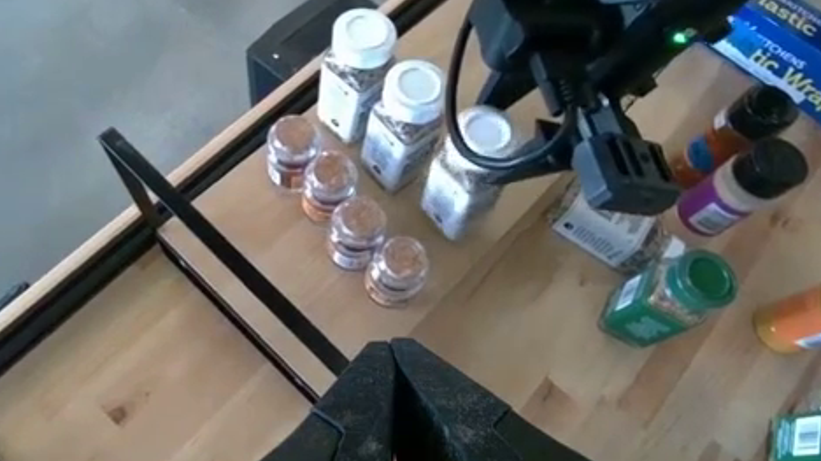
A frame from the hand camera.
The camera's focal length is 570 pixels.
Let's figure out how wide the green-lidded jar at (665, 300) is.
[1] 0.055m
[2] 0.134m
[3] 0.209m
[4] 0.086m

1

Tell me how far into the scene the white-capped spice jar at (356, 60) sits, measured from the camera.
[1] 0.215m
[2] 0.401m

2

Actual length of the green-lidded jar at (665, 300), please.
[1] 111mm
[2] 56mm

1

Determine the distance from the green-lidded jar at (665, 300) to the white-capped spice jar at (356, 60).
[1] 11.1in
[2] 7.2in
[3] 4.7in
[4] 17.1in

1

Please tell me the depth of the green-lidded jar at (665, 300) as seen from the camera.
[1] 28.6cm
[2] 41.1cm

2

